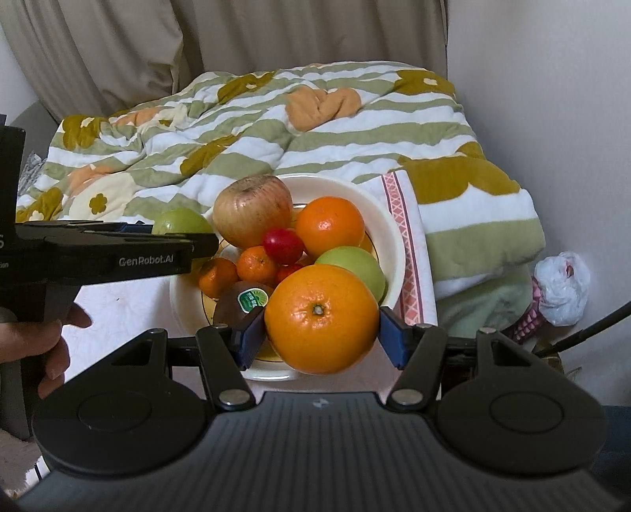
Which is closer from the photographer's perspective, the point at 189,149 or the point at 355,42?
the point at 189,149

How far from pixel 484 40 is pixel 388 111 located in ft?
1.425

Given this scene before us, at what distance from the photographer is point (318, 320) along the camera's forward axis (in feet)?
0.377

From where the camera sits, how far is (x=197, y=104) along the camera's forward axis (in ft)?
3.110

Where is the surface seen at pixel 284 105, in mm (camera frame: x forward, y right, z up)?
(739, -96, 374)

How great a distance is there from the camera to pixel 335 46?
110.6 cm

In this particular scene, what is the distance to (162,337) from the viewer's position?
3.21 inches

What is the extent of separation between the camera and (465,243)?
0.387m

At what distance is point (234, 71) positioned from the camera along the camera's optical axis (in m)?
1.189

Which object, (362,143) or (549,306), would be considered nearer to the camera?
(549,306)

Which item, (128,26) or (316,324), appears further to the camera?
(128,26)

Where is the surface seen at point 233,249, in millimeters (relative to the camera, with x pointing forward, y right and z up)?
(281, -84, -7)

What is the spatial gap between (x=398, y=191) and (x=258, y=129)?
0.504 meters

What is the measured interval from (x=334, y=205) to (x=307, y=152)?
1.631ft

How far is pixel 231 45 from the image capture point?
1.081 metres

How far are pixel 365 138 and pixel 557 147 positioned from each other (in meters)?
0.474

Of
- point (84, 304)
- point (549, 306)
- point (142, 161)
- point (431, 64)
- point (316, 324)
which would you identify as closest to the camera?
point (316, 324)

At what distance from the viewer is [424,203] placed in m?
0.425

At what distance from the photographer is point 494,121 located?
752 mm

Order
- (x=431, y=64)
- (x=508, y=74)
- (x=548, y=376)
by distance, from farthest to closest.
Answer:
(x=431, y=64) > (x=508, y=74) > (x=548, y=376)

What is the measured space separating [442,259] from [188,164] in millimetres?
654

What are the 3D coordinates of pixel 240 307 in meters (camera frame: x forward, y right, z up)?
(0.195, -0.054, -0.045)

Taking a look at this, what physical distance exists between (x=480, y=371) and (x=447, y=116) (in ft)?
2.489
